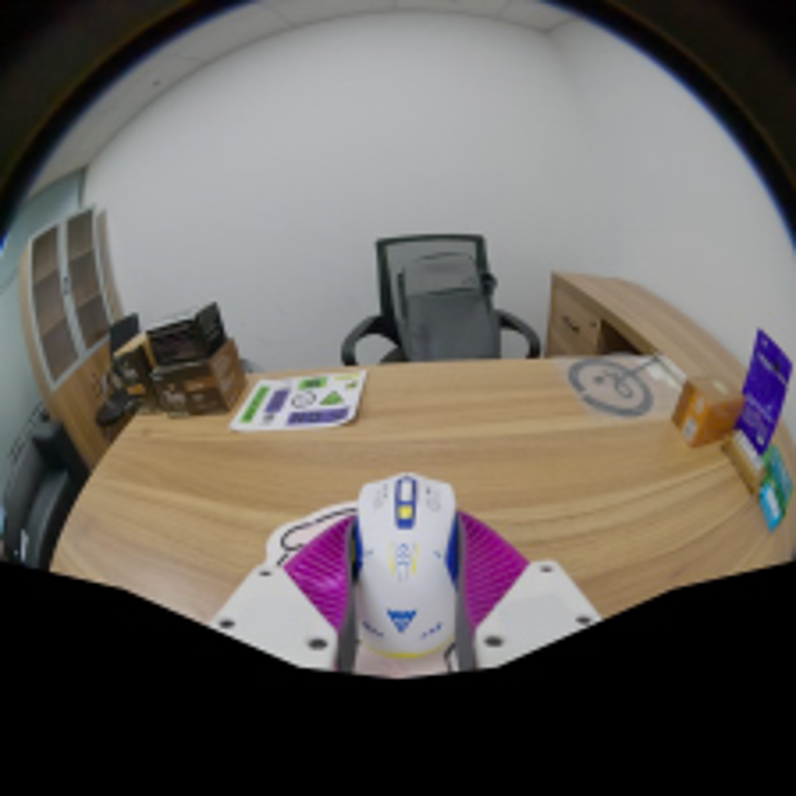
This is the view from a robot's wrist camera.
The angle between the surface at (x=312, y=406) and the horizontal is 1 degree.
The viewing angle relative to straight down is 56 degrees.
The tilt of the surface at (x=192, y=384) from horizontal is 87 degrees.
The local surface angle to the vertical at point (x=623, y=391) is 89 degrees.
